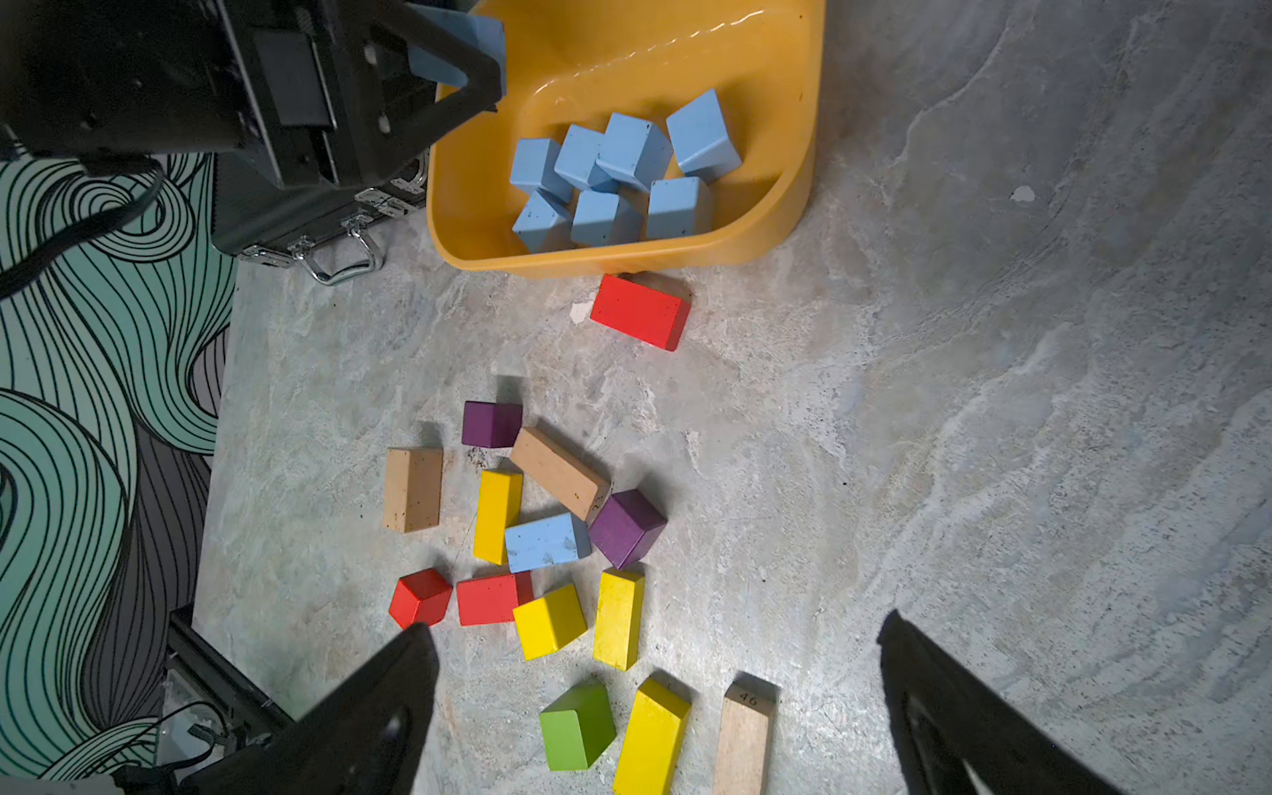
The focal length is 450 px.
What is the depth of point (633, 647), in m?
0.27
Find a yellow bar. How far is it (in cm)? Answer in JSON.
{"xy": [616, 641], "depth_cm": 27.0}
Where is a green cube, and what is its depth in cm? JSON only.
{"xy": [576, 721], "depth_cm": 26.1}
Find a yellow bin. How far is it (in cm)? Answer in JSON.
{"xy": [598, 56], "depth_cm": 31.4}
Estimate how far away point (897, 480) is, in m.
0.22
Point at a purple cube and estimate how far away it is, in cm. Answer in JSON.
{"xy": [629, 523], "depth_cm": 25.2}
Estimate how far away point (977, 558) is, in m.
0.20
